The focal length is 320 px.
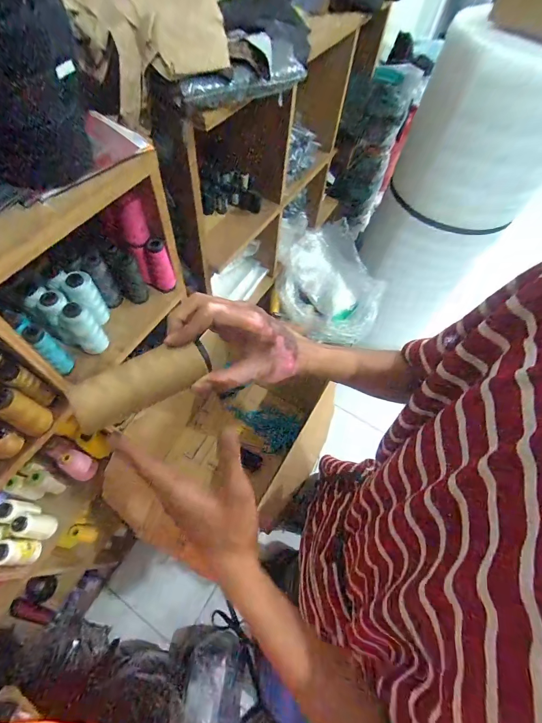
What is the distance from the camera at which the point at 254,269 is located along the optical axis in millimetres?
1139

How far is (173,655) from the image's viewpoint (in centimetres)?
105.4

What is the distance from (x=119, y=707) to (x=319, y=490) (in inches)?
33.27

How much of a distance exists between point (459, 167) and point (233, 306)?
1025 mm

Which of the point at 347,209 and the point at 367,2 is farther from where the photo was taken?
the point at 347,209

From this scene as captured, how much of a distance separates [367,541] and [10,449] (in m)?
0.55

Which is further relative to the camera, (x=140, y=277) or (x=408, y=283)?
(x=408, y=283)

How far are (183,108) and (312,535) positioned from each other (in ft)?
2.40

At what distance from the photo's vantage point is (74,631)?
35.03 inches

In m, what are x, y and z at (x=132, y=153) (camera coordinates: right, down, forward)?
(-0.198, -0.292, 0.456)

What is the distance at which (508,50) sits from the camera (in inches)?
34.23

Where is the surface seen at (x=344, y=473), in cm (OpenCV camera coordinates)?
(12.5, 19.6, 56.6)

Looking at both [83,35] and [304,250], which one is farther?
[304,250]

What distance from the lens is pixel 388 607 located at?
294 millimetres

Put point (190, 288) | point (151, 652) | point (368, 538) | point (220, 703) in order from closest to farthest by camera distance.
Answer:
point (368, 538)
point (190, 288)
point (220, 703)
point (151, 652)

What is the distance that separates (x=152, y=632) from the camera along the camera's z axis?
1.14 m

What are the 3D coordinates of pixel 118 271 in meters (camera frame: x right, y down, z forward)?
(-0.301, -0.173, 0.622)

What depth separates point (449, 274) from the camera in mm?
1384

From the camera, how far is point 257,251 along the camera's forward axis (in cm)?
109.7

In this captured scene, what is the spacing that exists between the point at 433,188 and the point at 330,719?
4.035 feet

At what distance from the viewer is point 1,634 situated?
769mm

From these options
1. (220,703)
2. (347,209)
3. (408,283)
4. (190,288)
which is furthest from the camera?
(347,209)

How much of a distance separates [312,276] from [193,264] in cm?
52.0
